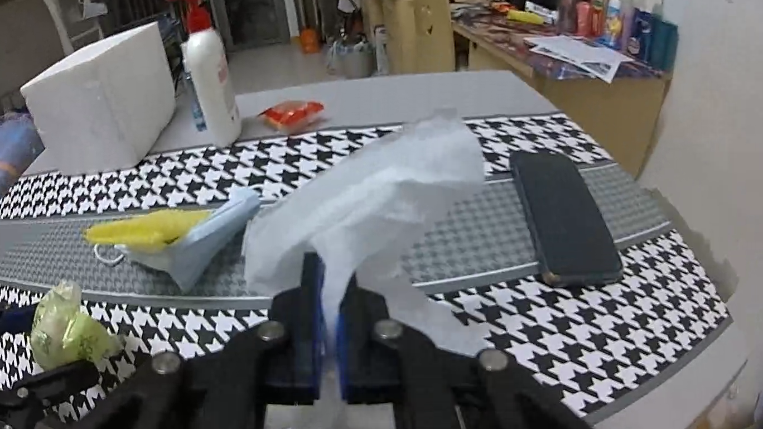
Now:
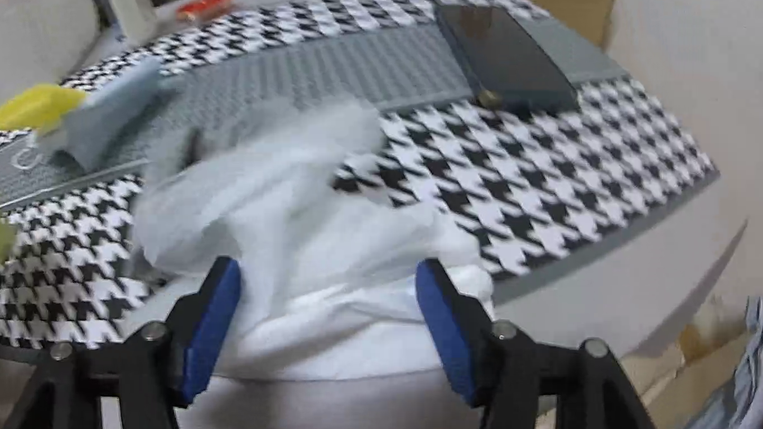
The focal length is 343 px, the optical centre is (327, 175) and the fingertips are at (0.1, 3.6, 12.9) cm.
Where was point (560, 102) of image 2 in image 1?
[608, 278]
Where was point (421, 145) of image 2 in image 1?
[491, 321]
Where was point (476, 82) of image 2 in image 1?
[541, 258]
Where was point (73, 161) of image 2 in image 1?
[170, 280]
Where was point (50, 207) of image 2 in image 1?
[143, 316]
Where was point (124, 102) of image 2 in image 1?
[224, 236]
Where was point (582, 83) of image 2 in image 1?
[628, 247]
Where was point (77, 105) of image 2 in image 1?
[182, 239]
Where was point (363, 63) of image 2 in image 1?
[446, 224]
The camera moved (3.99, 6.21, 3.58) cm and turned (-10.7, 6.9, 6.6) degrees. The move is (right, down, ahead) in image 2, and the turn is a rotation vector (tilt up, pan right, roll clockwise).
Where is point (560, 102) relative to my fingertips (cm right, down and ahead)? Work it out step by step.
In image 1: (608, 278)
Lens distortion: too large to triangulate
Depth ≈ 17.9 cm
Right of the camera ≈ 14.9 cm
Down from the camera ≈ -4.7 cm
From the fingertips = (right, down, depth) − fingertips = (14.9, -4.7, 17.9) − (0.1, 3.6, 12.9) = (14.8, -8.3, 5.0) cm
Between the fingers? no
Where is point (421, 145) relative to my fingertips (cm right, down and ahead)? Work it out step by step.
In image 1: (491, 321)
Lens distortion: too large to triangulate
Depth ≈ 17.9 cm
Right of the camera = (x − centre x) × depth / focal length = (421 − 327) × 17.9 / 343 = 4.9 cm
Down from the camera = (y − centre y) × depth / focal length = (145 − 175) × 17.9 / 343 = -1.6 cm
From the fingertips = (right, down, depth) − fingertips = (4.9, -1.6, 17.9) − (0.1, 3.6, 12.9) = (4.8, -5.2, 5.0) cm
Between the fingers? no
